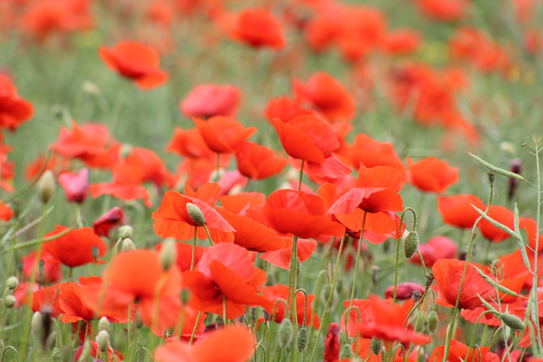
Q: What's the z-distance of pixel (289, 222) from the camera in cm? Tell me briefly.
A: Along the camera's viewing axis, pixel (289, 222) is 67 cm out.
Q: What is the depth value of the orange-red poppy near (226, 281) in cm? Use a full sentence.
A: Measured from the camera, the orange-red poppy near (226, 281) is 62 cm away.
Q: Where along the depth axis is the poppy seed capsule near (46, 186), counting from the camera in cm? Use a full sentence.
A: The z-distance from the camera to the poppy seed capsule near (46, 186) is 61 cm.
Q: the depth at the red poppy flower near (137, 287) in cm? Use a full sentence.
A: Seen from the camera, the red poppy flower near (137, 287) lies at a depth of 55 cm.
